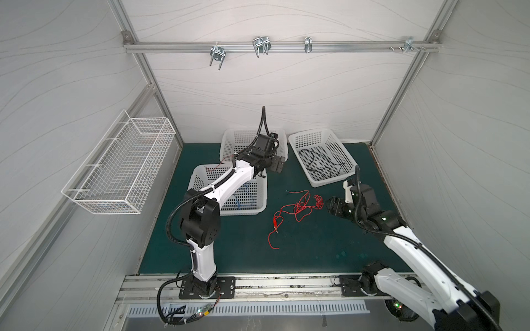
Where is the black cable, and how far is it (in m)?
(319, 162), 1.143 m
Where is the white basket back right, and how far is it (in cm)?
(320, 158), 117.1 cm
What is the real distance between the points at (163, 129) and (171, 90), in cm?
36.3
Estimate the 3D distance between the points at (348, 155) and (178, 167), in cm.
93.3
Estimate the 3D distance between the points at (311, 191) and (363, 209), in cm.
38.5
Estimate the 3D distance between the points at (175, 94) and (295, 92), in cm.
59.8
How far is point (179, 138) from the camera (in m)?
1.215
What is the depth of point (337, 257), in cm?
82.7
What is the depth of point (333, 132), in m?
1.173
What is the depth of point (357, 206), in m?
0.611
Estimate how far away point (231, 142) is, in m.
1.206
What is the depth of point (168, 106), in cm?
106.4
